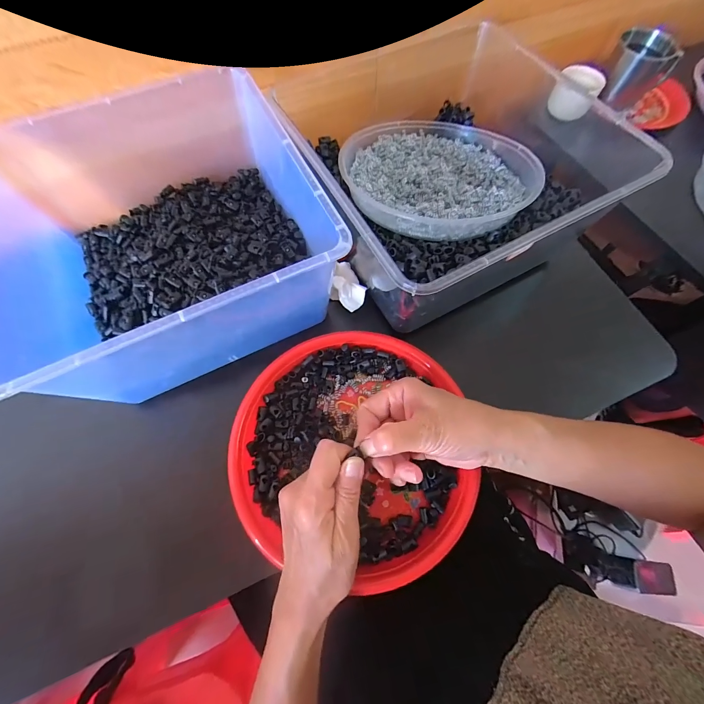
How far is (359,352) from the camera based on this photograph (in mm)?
367

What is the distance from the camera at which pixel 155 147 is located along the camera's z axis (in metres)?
0.396

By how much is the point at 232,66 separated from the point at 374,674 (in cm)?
75.7

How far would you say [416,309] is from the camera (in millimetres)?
317

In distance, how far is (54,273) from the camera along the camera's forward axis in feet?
1.184

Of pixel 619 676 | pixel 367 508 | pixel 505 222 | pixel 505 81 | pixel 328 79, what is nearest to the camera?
pixel 619 676

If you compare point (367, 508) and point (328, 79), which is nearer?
point (367, 508)

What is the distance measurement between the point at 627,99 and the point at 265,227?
63.0cm

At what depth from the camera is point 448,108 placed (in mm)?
463

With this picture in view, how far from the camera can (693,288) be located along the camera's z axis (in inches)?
17.69

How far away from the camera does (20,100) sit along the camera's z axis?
0.329m

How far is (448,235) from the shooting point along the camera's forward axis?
0.348 metres

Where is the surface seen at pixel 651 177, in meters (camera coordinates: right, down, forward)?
(0.263, -0.153, 0.285)

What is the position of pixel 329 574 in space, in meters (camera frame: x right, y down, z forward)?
(-0.015, 0.153, 0.223)

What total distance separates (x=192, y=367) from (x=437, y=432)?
0.270 m

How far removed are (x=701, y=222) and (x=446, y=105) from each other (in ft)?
1.341

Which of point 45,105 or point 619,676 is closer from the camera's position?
point 619,676

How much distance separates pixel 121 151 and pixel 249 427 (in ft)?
1.188

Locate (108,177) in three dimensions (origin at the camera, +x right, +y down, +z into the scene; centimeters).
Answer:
(-30.0, -21.5, 40.1)

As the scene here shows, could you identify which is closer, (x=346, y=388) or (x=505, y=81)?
(x=346, y=388)

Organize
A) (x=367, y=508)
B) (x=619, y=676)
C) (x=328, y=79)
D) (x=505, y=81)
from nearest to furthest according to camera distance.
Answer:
1. (x=619, y=676)
2. (x=367, y=508)
3. (x=328, y=79)
4. (x=505, y=81)

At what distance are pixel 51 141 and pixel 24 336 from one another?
23.0 centimetres

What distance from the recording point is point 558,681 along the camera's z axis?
20.3 cm
